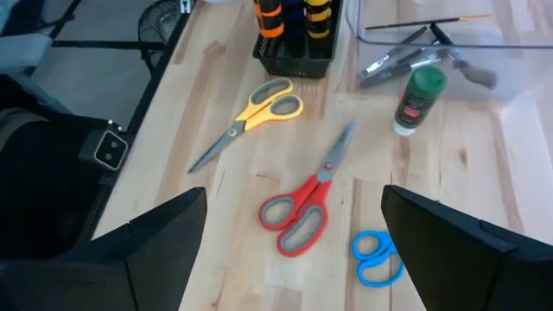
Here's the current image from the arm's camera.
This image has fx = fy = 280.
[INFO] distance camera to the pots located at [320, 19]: 16.5 inches
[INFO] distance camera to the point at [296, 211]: 12.9 inches
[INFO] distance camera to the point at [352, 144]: 14.4 inches
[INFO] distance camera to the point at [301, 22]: 17.5 inches
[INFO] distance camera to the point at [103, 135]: 14.3 inches
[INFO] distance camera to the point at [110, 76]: 67.1 inches
